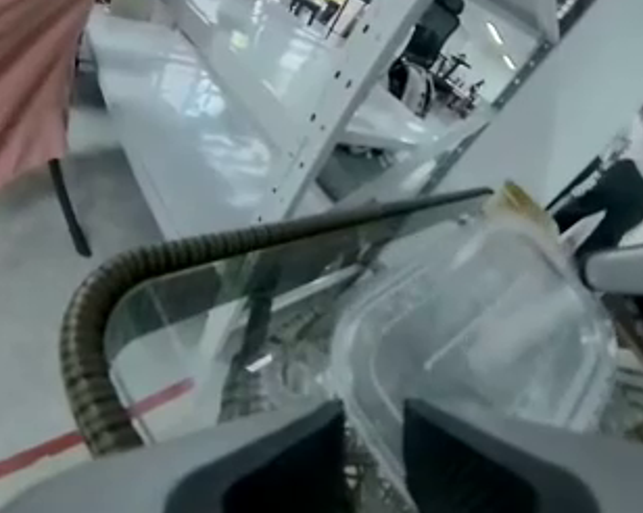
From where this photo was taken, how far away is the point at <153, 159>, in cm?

Looking through the camera, the point at <153, 159> is about 80.3 cm away.

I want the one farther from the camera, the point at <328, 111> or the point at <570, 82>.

As for the point at <328, 111> and the point at <570, 82>, the farther away is the point at <570, 82>.

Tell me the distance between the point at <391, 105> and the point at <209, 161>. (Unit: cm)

The straight-line distance between the point at <391, 105> and the point at <209, 161> is 54.9 cm.

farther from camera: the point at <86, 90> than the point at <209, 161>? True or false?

true

